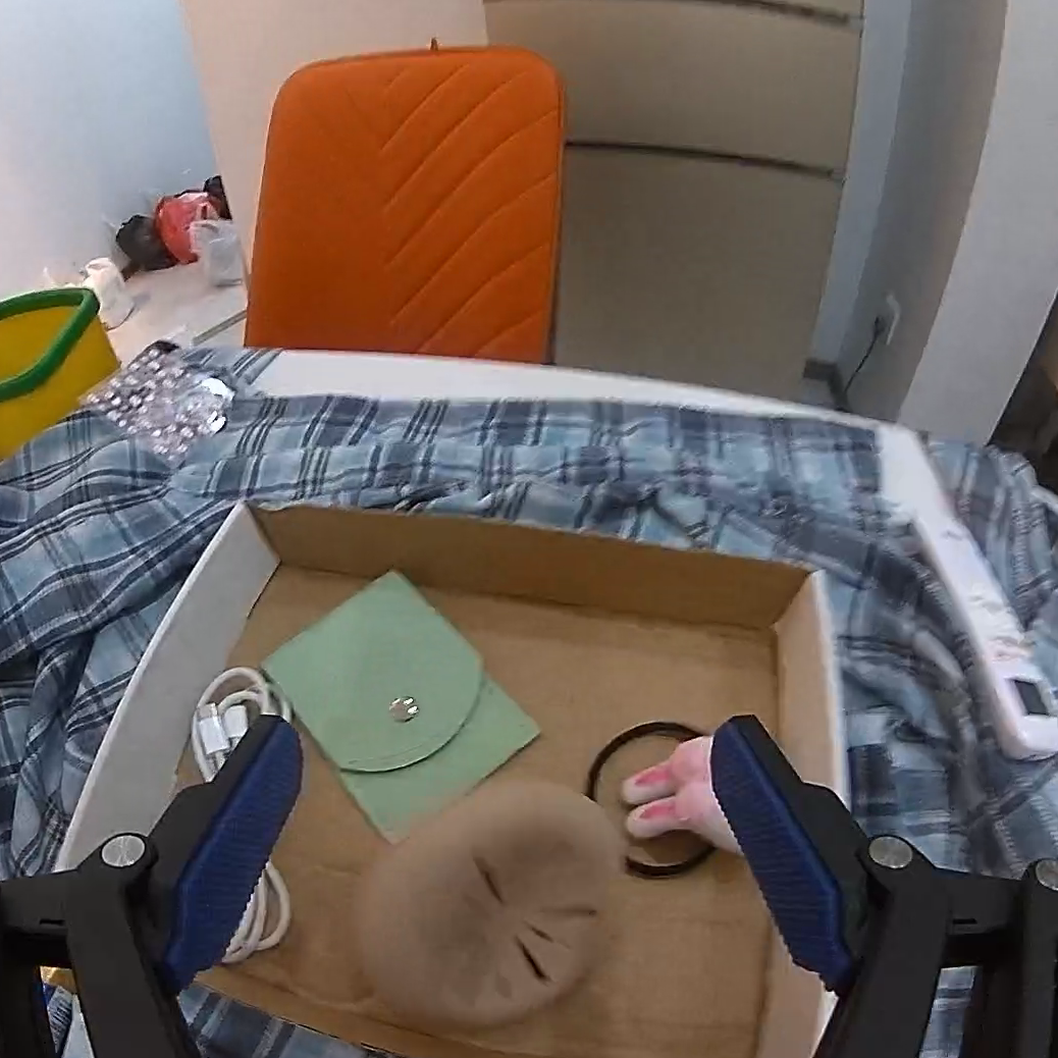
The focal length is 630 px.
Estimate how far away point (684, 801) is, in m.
0.182
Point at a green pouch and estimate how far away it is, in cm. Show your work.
Position in the image: (391, 692)
Opposite edges: (325, 753), (473, 648)
Apparent size = sqrt((473 - 325)^2 + (753 - 648)^2) = 181 px
True size ≈ 7.0 cm
Distance from the camera = focal length * true size / apparent size = 630 * 7.0 / 181 = 24.4 cm
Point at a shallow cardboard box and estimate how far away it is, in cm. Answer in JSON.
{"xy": [606, 637], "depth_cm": 25.1}
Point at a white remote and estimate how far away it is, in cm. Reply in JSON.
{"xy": [1030, 729], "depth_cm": 17.0}
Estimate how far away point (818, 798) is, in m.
0.080
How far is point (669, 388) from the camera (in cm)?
35.7
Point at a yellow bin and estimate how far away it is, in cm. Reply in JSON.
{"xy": [68, 356], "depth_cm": 30.8}
